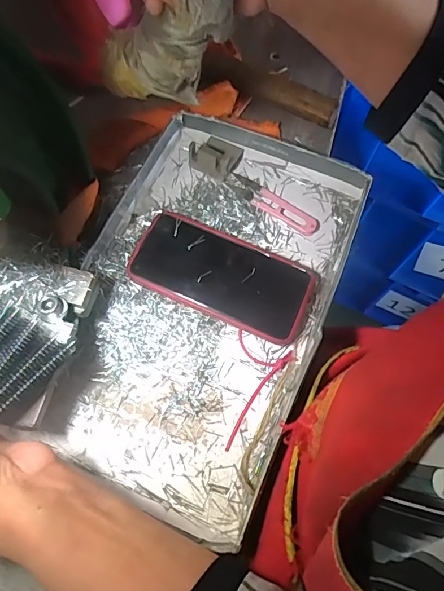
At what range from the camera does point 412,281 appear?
0.86m

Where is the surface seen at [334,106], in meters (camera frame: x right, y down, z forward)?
(0.118, -0.198, 0.439)

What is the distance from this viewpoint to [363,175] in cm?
40.9

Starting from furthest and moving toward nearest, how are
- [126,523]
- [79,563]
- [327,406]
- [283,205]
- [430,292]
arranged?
[430,292] > [283,205] > [327,406] > [126,523] > [79,563]

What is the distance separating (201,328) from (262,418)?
93 millimetres

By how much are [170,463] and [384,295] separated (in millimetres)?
807

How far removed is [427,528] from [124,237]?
0.32 meters

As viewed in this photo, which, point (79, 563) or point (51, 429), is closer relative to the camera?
point (79, 563)

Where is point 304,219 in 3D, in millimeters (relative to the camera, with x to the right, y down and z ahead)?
(82, -76, 418)

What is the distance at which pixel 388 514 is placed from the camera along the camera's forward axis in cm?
21.2

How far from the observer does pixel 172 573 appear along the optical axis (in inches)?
9.25

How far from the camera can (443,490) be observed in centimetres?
19.4

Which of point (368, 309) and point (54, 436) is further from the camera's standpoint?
point (368, 309)

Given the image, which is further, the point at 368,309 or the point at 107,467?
the point at 368,309

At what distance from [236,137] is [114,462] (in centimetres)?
33.0

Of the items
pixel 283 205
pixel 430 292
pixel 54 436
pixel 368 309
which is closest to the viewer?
pixel 54 436

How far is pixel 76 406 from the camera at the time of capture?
347 millimetres

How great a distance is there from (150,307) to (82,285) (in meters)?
0.07

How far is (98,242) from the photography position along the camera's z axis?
383 mm

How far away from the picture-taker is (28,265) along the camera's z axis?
0.32m

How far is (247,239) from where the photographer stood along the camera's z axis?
413 mm

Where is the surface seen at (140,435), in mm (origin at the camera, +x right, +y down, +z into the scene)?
(-66, 114, 340)

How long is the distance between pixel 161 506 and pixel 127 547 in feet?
0.28
